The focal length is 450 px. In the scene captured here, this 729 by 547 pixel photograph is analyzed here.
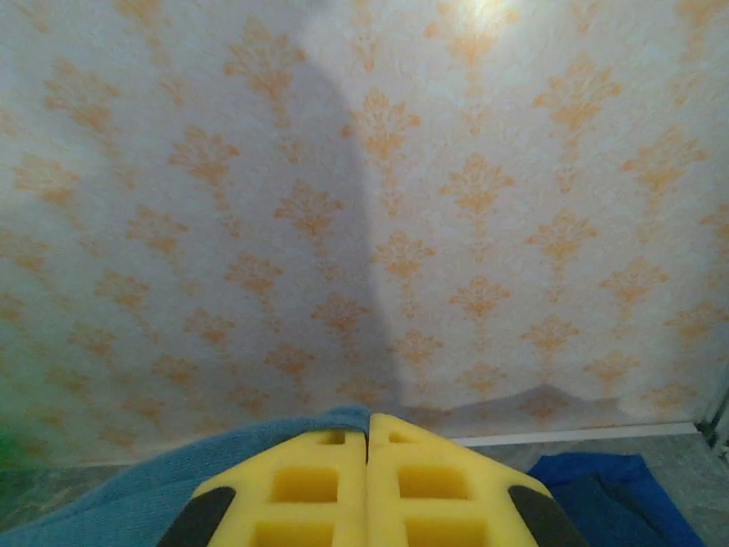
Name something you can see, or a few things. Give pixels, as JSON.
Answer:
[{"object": "cloth", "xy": [171, 484]}]

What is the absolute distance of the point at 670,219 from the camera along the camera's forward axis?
372mm

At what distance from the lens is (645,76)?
302 mm

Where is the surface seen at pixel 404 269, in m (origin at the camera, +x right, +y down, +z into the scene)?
(0.033, 0.000, 0.416)

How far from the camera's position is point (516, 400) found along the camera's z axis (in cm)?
53.2

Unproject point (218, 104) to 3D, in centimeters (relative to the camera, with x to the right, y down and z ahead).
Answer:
(-11.1, -12.1, 32.5)

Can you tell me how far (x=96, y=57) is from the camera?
1.006 ft

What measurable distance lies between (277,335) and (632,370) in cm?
39.5

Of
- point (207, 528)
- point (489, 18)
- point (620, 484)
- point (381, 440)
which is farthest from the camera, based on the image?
point (620, 484)

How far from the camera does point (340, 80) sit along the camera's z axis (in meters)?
0.312

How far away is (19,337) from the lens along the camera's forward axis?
492 millimetres

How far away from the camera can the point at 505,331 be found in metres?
0.463

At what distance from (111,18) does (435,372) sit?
431 millimetres

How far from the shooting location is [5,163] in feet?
1.180

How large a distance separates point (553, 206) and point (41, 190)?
43.2 centimetres

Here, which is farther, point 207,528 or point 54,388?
point 54,388

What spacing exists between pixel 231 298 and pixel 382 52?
0.271 metres
